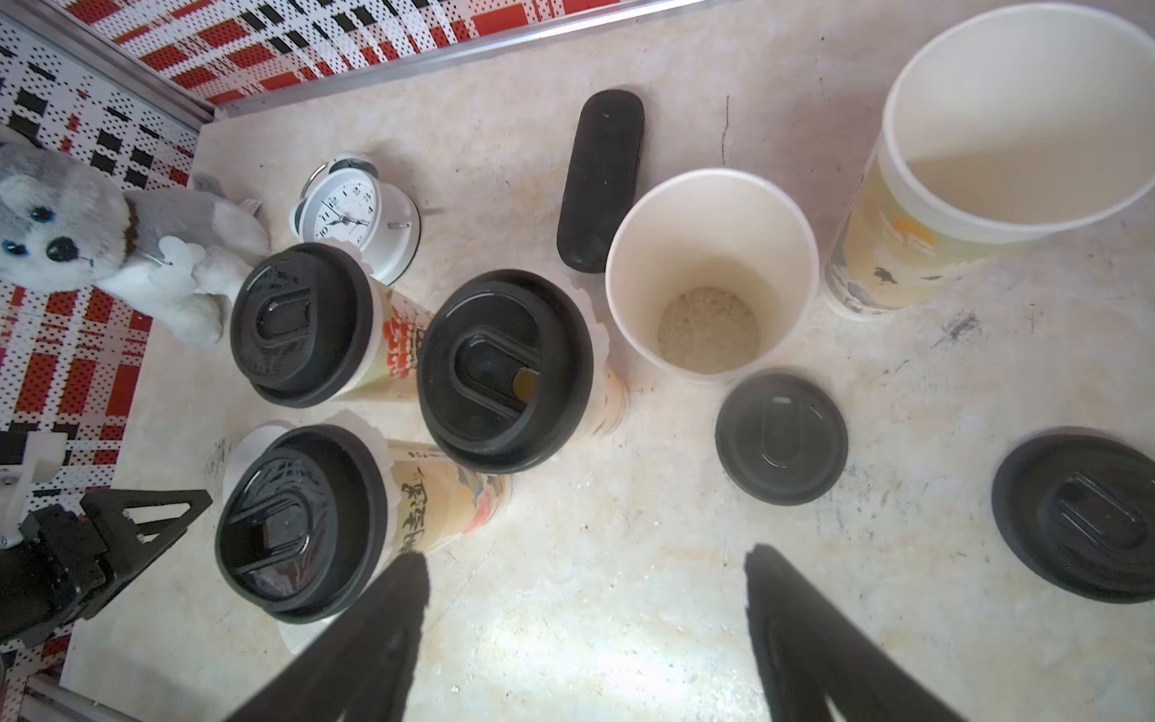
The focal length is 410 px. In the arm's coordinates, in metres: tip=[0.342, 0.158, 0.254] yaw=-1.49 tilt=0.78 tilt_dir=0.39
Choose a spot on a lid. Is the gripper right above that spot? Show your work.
Lid: pixel (507, 349)
Going straight down, the gripper lands at: (673, 510)
Gap right in the picture ≈ -0.053 m
Gap up in the picture ≈ 0.073 m
Picture right, in the arm's axes = (cos(yaw), sin(yaw)) = (cos(-1.49), sin(-1.49)) = (0.081, -0.997)
Picture up, in the arm's axes = (-sin(yaw), cos(yaw)) = (0.997, 0.081)
Move = gap right · picture right + gap up · picture up = -0.053 · (0.081, -0.997) + 0.073 · (0.997, 0.081) = (0.068, 0.059) m
Target = tip + move = (0.342, 0.158) + (0.068, 0.059) = (0.410, 0.217) m
Length of the move = √(0.068² + 0.059²) = 0.090 m
Lined up (within 0.02 m)? 0.090 ≥ 0.02, so no
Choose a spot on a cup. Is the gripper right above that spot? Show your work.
Cup: pixel (1012, 109)
Going straight down, the gripper lands at: (673, 510)
Gap right in the picture ≈ 0.166 m
Gap up in the picture ≈ 0.169 m
Picture right, in the arm's axes = (cos(yaw), sin(yaw)) = (cos(-1.49), sin(-1.49)) = (0.081, -0.997)
Picture up, in the arm's axes = (-sin(yaw), cos(yaw)) = (0.997, 0.081)
Move = gap right · picture right + gap up · picture up = 0.166 · (0.081, -0.997) + 0.169 · (0.997, 0.081) = (0.182, -0.152) m
Target = tip + move = (0.342, 0.158) + (0.182, -0.152) = (0.524, 0.006) m
Length of the move = √(0.182² + (-0.152)²) = 0.237 m
Lined up (within 0.02 m)? 0.237 ≥ 0.02, so no
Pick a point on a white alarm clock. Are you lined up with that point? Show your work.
White alarm clock: pixel (355, 209)
Going straight down, the gripper lands at: (673, 510)
Gap right in the picture ≈ -0.309 m
Gap up in the picture ≈ 0.272 m
Picture right, in the arm's axes = (cos(yaw), sin(yaw)) = (cos(-1.49), sin(-1.49)) = (0.081, -0.997)
Picture up, in the arm's axes = (-sin(yaw), cos(yaw)) = (0.997, 0.081)
Move = gap right · picture right + gap up · picture up = -0.309 · (0.081, -0.997) + 0.272 · (0.997, 0.081) = (0.246, 0.330) m
Target = tip + move = (0.342, 0.158) + (0.246, 0.330) = (0.588, 0.488) m
Length of the move = √(0.246² + 0.330²) = 0.412 m
Lined up (within 0.02 m)? 0.412 ≥ 0.02, so no
